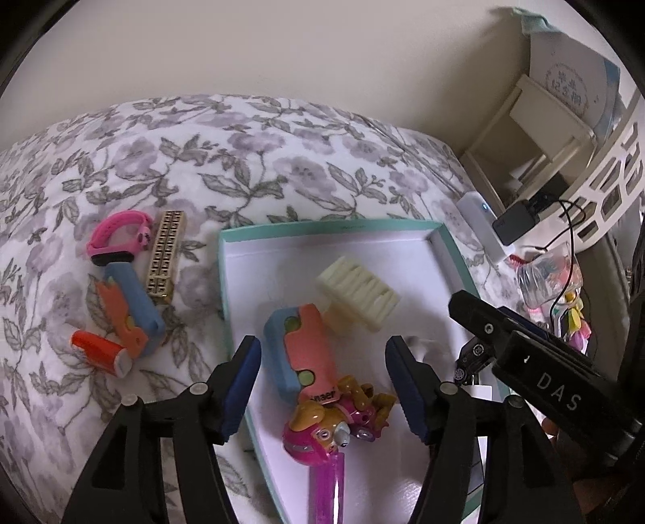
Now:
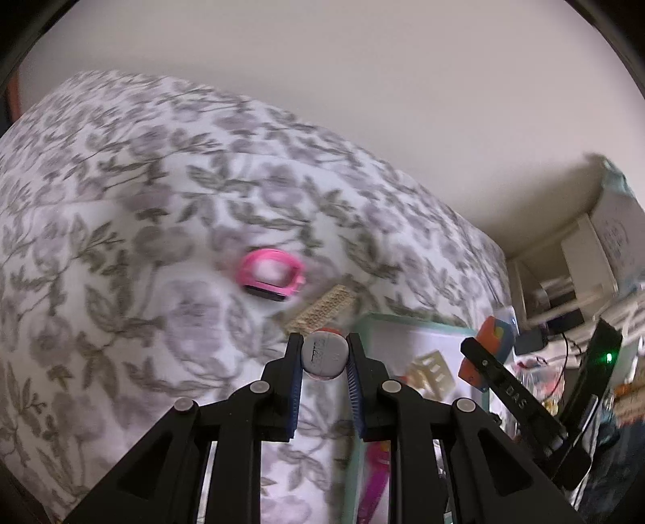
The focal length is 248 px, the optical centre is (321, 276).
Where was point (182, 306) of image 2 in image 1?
[55, 303]
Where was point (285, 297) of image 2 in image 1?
[133, 255]
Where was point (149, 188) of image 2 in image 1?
[35, 216]
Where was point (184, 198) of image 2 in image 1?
[56, 209]
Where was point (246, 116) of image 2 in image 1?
[113, 119]
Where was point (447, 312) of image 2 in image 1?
[377, 213]
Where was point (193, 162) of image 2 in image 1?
[65, 177]
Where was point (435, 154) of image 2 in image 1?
[314, 66]
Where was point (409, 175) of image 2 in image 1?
[295, 98]
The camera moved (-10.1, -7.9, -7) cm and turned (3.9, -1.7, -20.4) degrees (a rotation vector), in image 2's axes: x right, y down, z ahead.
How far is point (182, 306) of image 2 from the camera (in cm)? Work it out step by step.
Match in image 1: (55, 303)
Lens distortion: too large to triangulate
Depth ≈ 19.7 cm
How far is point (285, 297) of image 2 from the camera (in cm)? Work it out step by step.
Match in image 1: (133, 255)
Lens distortion: too large to triangulate
Depth ≈ 23.2 cm
